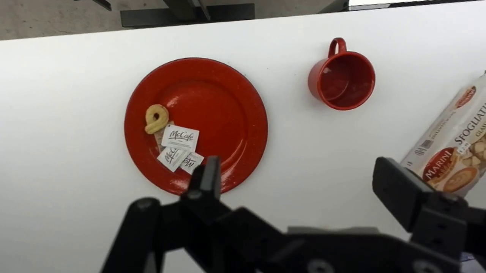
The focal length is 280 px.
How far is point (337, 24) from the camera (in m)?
0.495
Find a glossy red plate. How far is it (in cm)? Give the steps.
Pixel: (228, 114)
Opposite edges: (124, 130), (267, 121)
Size in pixels = √((267 - 124)² + (130 - 121)²) = 143 px
Actual size ≈ 25.9 cm
Distance = focal length · actual size / size in pixels = 280 · 25.9 / 143 = 50.7 cm
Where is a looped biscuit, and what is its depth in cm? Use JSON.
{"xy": [153, 126], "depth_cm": 50.0}
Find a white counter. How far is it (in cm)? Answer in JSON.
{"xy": [76, 212], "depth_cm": 55.4}
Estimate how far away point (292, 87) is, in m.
0.514
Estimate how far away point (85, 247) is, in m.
0.570
